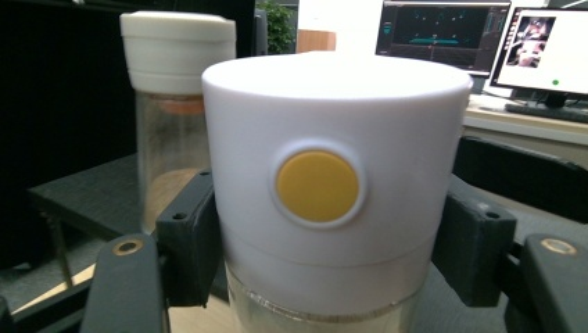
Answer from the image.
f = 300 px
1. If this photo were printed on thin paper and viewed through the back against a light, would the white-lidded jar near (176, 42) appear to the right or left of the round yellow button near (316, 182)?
right
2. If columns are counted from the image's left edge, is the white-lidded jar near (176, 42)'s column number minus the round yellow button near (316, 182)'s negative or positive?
negative
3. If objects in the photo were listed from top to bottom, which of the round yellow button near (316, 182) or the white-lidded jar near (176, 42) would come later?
the round yellow button
